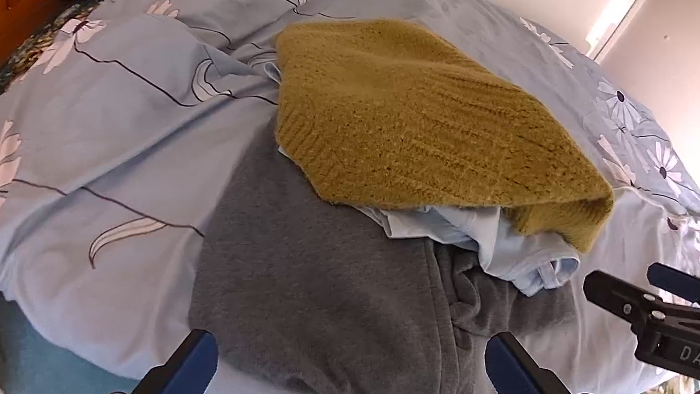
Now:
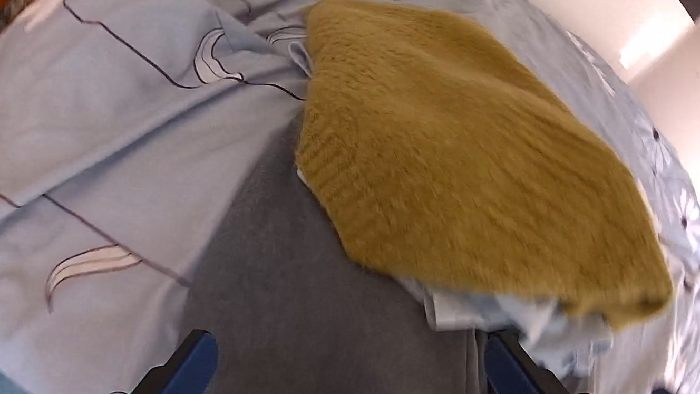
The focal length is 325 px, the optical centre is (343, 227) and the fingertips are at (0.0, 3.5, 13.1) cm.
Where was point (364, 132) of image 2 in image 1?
[318, 107]
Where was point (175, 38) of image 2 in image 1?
[175, 69]
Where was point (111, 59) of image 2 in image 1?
[128, 87]
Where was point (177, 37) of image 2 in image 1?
[177, 68]
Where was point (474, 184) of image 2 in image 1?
[399, 127]
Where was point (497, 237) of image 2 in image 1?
[424, 161]
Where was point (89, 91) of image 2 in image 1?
[113, 111]
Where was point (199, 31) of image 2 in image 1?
[193, 62]
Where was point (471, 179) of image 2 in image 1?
[396, 123]
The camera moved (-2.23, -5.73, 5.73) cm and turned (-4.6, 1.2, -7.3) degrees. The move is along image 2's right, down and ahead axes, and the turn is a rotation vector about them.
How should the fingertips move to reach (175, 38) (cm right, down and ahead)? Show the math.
Match in image 1: (175, 69)
Lens distortion: too large to triangulate
Depth ≈ 20.4 cm
Right of the camera ≈ -13.6 cm
Down from the camera ≈ -15.2 cm
Offset = (right, down, depth) − fingertips = (-13.6, -15.2, 20.4) − (0.0, 3.5, 13.1) = (-13.6, -18.7, 7.3) cm
Between the fingers? no
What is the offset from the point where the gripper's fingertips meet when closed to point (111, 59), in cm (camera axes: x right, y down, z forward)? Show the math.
Match in image 1: (128, 87)
Lens distortion: too large to triangulate
Depth ≈ 17.4 cm
Right of the camera ≈ -17.5 cm
Down from the camera ≈ -12.6 cm
Offset = (right, down, depth) − fingertips = (-17.5, -12.6, 17.4) − (0.0, 3.5, 13.1) = (-17.5, -16.1, 4.3) cm
Between the fingers? no
